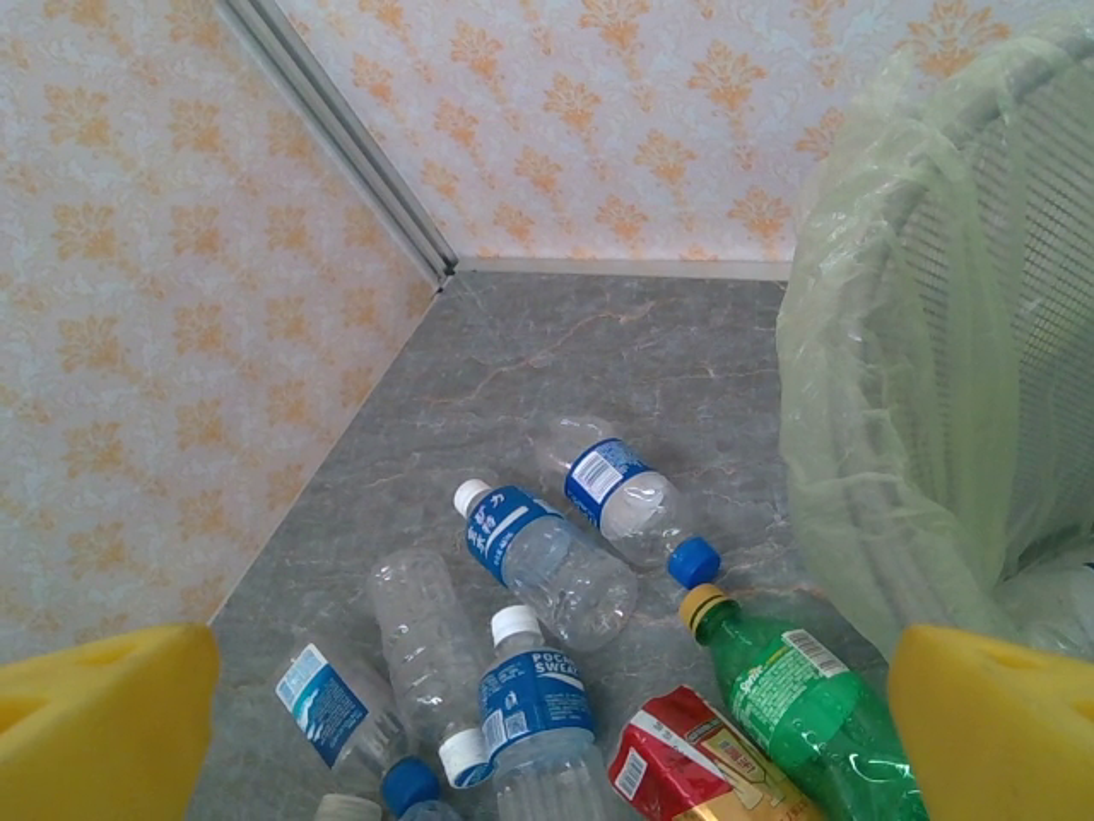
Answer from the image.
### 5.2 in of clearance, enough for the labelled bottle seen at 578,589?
yes

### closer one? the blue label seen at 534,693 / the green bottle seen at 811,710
The green bottle is closest.

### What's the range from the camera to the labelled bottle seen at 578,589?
About 15.9 in.

